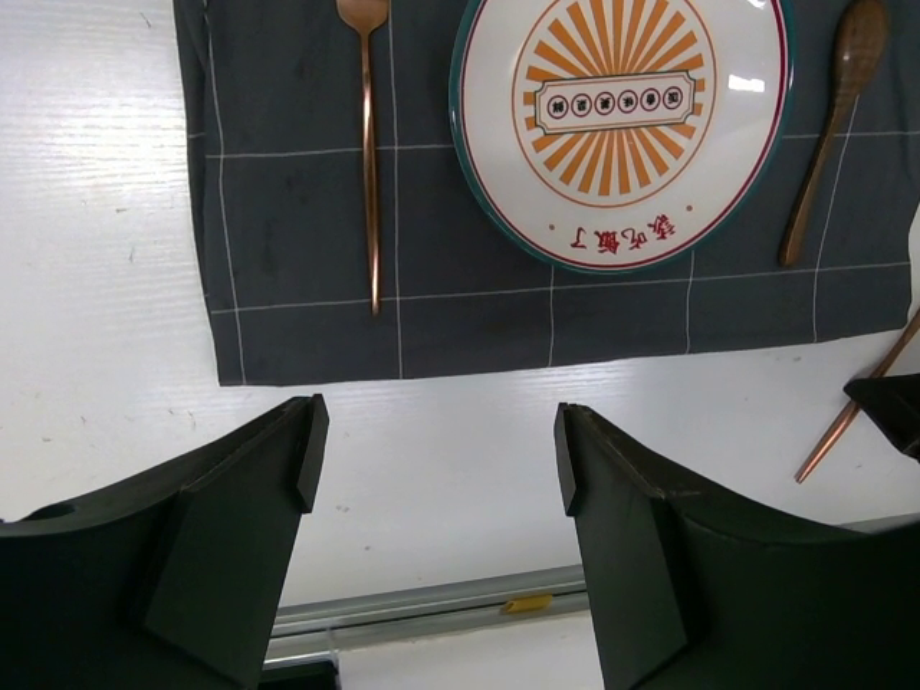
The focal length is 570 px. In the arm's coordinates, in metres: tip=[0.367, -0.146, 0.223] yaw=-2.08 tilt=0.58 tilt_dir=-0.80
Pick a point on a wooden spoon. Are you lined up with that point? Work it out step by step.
Wooden spoon: at (860, 29)
Spot straight below the gripper: (387, 269)
Gap right in the picture ≈ 0.279 m
Gap up in the picture ≈ 0.139 m
Picture right, in the arm's axes = (cos(yaw), sin(yaw)) = (cos(-2.08), sin(-2.08)) = (-0.487, -0.873)
Picture up, in the arm's axes = (-sin(yaw), cos(yaw)) = (0.873, -0.487)
Move = gap right × picture right + gap up × picture up = 0.279 × (-0.487, -0.873) + 0.139 × (0.873, -0.487) = (-0.015, -0.311) m
Goal = tip + move = (0.367, -0.146) + (-0.015, -0.311) = (0.352, -0.457) m
Length of the move = √((-0.015)² + (-0.311)²) = 0.311 m
Lined up (within 0.02 m)? 0.311 ≥ 0.02, so no
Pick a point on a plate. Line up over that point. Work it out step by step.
Plate: at (614, 122)
Spot straight below the gripper: (387, 269)
Gap right in the picture ≈ 0.134 m
Gap up in the picture ≈ 0.085 m
Picture right, in the arm's axes = (cos(yaw), sin(yaw)) = (cos(-2.08), sin(-2.08)) = (-0.487, -0.873)
Picture up, in the arm's axes = (-sin(yaw), cos(yaw)) = (0.873, -0.487)
Move = gap right × picture right + gap up × picture up = 0.134 × (-0.487, -0.873) + 0.085 × (0.873, -0.487) = (0.009, -0.158) m
Goal = tip + move = (0.367, -0.146) + (0.009, -0.158) = (0.376, -0.304) m
Length of the move = √(0.009² + (-0.158)²) = 0.158 m
Lined up already (within 0.02 m)? 0.158 ≥ 0.02, so no
